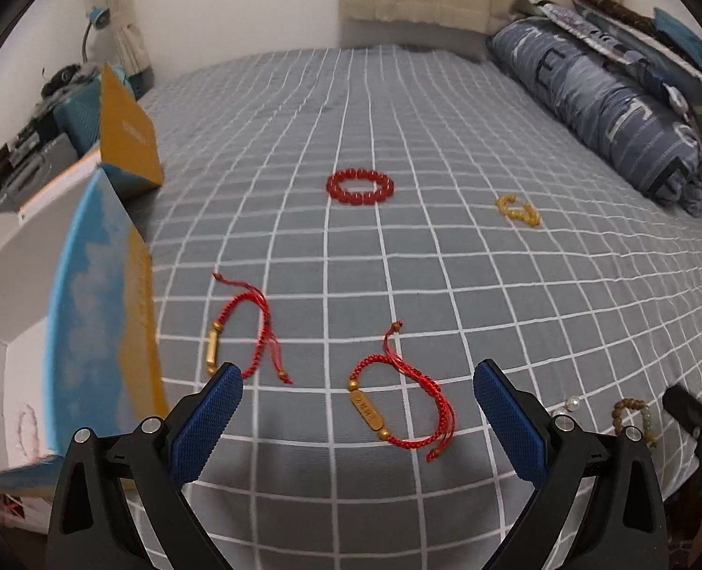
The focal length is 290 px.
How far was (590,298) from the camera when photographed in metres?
0.214

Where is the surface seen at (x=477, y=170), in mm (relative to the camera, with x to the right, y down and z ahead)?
(175, -160, 350)

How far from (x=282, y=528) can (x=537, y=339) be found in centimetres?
22.8

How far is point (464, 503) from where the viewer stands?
0.125 m

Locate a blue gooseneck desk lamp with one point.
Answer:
(95, 20)

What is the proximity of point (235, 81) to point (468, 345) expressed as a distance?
0.977m

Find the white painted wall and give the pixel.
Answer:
(247, 14)

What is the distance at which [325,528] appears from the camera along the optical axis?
0.121 metres

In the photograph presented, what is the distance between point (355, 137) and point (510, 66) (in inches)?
32.83

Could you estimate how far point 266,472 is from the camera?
0.145 meters

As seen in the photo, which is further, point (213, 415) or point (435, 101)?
point (435, 101)

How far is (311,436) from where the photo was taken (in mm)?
161

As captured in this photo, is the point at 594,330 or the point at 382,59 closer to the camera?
the point at 594,330

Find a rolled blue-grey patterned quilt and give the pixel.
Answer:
(606,106)

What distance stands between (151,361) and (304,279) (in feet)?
0.475

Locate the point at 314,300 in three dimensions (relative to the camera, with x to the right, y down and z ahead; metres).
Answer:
(-0.028, 0.012, 0.221)

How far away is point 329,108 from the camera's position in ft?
1.707

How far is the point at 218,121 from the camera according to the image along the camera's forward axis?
1.726 feet

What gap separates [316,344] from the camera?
0.200 metres

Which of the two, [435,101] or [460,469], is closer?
[460,469]
